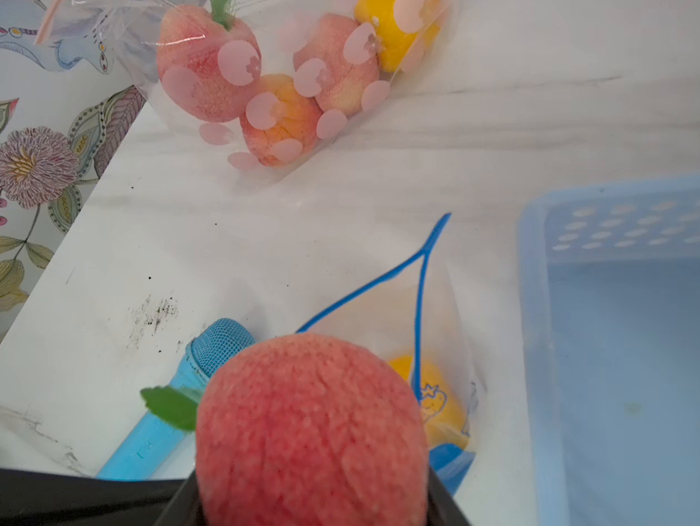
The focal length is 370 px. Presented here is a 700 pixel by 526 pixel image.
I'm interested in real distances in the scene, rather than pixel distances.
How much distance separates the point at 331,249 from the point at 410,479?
0.752ft

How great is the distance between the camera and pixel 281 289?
11.72 inches

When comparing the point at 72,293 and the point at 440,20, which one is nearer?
the point at 440,20

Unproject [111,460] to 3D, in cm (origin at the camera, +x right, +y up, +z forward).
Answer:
(-18.8, -14.4, 26.9)

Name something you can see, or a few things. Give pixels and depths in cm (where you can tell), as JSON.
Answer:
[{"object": "red peach", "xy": [313, 464], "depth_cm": 6.8}, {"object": "clear zip-top bag", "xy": [433, 328]}]

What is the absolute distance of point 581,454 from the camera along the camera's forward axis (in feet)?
0.718

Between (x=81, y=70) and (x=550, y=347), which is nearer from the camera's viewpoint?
(x=550, y=347)

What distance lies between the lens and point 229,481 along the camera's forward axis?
6.9 centimetres

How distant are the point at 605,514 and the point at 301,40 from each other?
304 mm

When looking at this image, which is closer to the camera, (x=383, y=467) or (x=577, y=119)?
(x=383, y=467)

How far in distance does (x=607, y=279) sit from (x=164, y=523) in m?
0.254

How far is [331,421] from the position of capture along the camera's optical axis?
0.071m

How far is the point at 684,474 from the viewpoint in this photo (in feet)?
0.678

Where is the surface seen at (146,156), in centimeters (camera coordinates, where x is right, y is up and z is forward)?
(-21.9, 10.7, 38.2)

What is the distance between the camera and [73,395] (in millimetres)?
332

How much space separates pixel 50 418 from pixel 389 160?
392mm

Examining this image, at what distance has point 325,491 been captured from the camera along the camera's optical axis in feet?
0.218

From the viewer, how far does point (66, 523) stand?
91 millimetres
